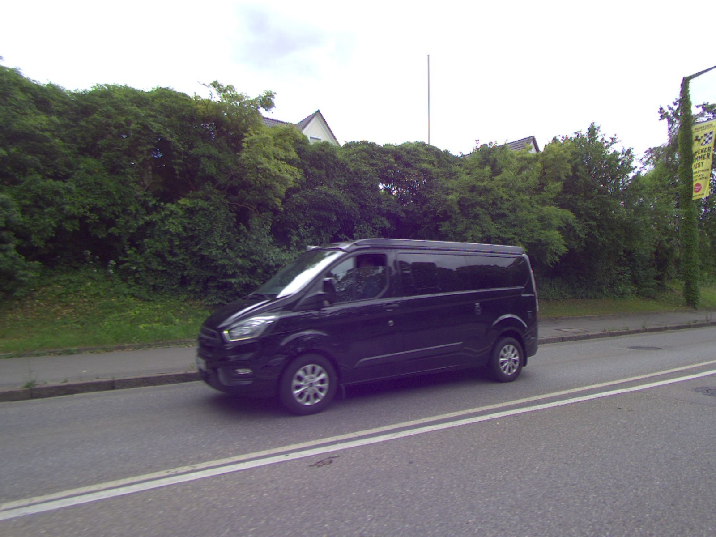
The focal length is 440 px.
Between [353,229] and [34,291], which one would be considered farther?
[353,229]

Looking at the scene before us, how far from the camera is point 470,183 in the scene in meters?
15.8

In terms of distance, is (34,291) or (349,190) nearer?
(34,291)

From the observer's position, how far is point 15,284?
30.8ft

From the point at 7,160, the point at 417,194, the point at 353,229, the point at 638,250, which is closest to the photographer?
the point at 7,160

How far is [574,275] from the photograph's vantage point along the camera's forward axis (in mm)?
19732

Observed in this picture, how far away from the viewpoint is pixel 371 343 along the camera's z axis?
223 inches

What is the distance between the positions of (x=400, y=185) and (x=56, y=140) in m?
9.35

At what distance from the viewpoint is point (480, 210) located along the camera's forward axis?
1455 cm

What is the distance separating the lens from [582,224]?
694 inches

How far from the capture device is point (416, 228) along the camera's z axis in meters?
14.9

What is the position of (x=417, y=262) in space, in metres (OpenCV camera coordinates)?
(0.87, -0.08, 6.39)

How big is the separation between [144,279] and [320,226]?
16.4 ft

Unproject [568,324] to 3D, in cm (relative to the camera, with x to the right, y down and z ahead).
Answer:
(629, 161, 1294)

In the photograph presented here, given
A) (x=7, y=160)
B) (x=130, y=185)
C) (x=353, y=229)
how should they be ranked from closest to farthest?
(x=7, y=160) → (x=130, y=185) → (x=353, y=229)

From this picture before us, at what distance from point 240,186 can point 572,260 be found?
15.2 m

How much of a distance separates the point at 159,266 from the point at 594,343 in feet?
35.3

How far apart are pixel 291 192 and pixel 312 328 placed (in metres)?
7.56

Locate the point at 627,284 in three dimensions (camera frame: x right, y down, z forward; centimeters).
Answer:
(1338, 78, 2148)

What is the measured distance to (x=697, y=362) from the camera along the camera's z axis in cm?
764

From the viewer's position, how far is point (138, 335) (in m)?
8.94

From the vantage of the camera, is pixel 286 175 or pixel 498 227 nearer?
pixel 286 175

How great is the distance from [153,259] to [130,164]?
2290 mm
